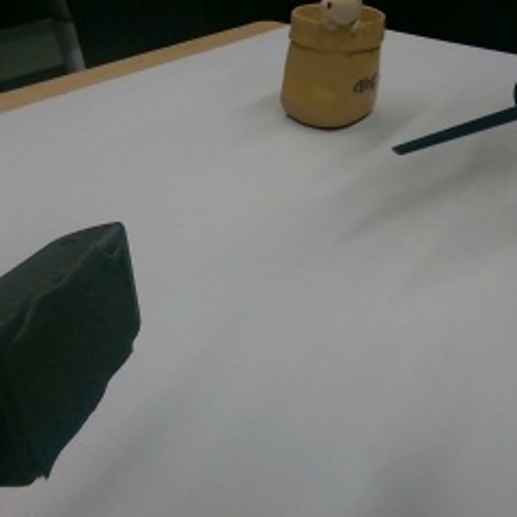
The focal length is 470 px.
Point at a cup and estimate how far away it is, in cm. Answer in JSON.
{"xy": [332, 67], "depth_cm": 34.5}
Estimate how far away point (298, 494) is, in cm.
15.4
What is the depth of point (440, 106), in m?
0.426
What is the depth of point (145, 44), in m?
1.783
